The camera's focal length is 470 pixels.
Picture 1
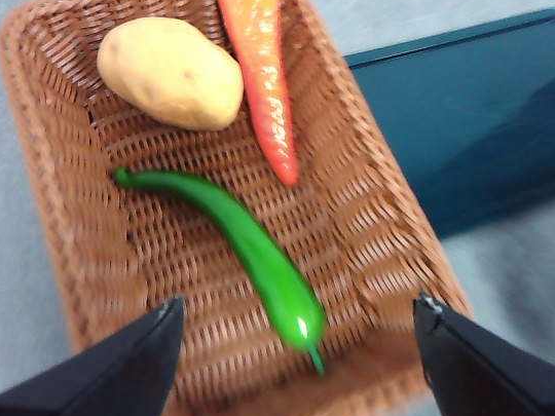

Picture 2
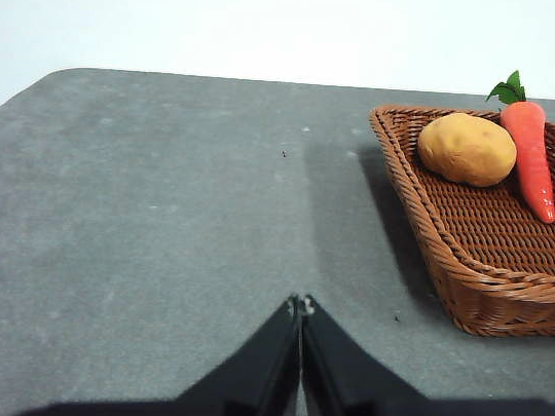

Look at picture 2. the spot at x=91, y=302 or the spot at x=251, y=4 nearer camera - The spot at x=91, y=302
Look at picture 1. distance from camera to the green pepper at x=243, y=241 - 279 mm
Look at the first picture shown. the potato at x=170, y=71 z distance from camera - 291 mm
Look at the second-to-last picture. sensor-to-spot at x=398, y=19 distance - 402 mm
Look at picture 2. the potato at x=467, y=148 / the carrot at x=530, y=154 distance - 56 mm
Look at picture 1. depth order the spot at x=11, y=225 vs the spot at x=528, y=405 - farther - The spot at x=11, y=225
